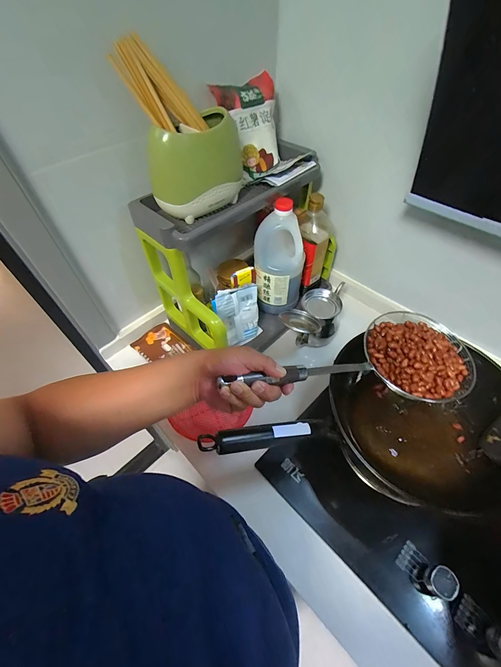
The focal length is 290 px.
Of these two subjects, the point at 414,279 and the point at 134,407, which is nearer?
the point at 134,407

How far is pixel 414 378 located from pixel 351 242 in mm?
507

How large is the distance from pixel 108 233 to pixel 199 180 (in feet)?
0.706

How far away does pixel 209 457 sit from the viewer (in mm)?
576

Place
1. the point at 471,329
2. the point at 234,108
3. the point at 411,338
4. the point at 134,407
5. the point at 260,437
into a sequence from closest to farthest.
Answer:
the point at 134,407
the point at 260,437
the point at 411,338
the point at 234,108
the point at 471,329

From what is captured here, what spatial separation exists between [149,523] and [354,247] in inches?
31.79

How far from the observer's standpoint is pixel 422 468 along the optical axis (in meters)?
0.491

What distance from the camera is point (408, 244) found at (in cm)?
79.1

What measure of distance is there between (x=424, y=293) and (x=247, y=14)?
2.423 feet

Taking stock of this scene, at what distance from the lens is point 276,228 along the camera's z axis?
613mm

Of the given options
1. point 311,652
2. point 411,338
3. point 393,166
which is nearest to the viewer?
point 411,338

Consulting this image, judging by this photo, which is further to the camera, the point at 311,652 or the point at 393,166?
the point at 311,652

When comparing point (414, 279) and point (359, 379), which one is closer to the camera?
point (359, 379)

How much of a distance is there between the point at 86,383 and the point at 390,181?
801 millimetres

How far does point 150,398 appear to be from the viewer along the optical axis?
36.1 cm

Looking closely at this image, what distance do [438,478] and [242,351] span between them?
15.70 inches

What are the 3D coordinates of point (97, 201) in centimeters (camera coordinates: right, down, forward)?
(-33.3, -28.9, 63.9)

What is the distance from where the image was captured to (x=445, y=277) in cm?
76.9

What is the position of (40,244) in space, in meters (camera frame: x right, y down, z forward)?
(-0.430, -0.183, 0.600)

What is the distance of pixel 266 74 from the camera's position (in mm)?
591

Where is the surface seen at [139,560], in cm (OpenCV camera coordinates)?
(-10.2, 20.8, 26.9)

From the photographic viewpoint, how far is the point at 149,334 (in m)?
0.729

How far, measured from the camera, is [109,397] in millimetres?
349
